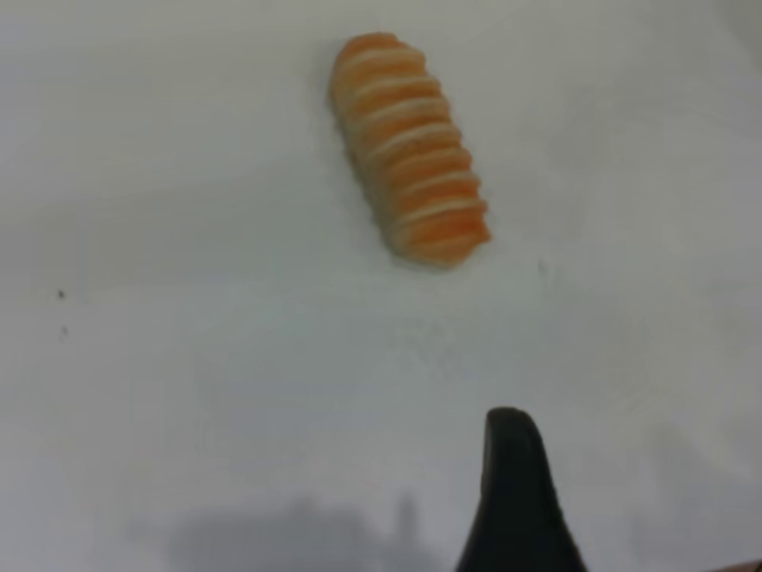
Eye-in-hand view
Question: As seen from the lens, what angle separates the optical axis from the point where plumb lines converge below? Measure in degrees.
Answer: 19°

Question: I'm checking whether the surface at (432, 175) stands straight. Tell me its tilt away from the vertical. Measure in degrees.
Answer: 88°

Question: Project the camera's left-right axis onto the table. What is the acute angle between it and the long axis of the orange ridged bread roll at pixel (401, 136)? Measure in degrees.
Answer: 70°

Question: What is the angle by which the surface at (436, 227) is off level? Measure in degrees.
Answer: 19°

